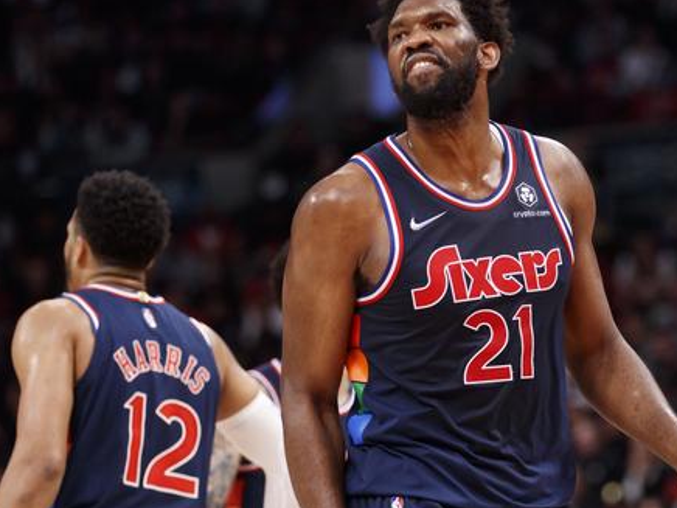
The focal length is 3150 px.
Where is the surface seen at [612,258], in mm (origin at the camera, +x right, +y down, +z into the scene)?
(2450, 42, 28152)

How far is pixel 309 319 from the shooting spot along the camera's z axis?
707cm

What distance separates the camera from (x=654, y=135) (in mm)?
31163

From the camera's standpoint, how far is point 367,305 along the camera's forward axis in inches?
281

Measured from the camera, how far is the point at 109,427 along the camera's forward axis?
29.3 ft

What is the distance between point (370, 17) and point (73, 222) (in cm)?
3069

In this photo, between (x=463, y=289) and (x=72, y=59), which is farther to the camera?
(x=72, y=59)

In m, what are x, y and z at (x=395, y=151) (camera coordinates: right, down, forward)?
(0.13, -0.24, 7.43)

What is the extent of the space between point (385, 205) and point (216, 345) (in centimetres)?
263

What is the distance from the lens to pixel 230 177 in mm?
36754

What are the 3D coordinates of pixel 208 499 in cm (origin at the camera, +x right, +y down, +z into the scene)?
(-43, 81, 1043)

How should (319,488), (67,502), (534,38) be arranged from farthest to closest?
(534,38)
(67,502)
(319,488)

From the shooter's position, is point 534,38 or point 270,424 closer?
point 270,424

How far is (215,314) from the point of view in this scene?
95.6 ft

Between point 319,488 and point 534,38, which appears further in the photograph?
point 534,38

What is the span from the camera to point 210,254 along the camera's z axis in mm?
31809

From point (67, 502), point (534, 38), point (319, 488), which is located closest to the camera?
point (319, 488)

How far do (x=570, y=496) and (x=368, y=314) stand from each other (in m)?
0.70

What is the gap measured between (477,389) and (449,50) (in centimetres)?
79

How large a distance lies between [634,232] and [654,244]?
2.12 metres

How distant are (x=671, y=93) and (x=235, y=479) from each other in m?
22.6

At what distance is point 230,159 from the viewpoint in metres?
36.8

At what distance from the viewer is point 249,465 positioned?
35.8 ft
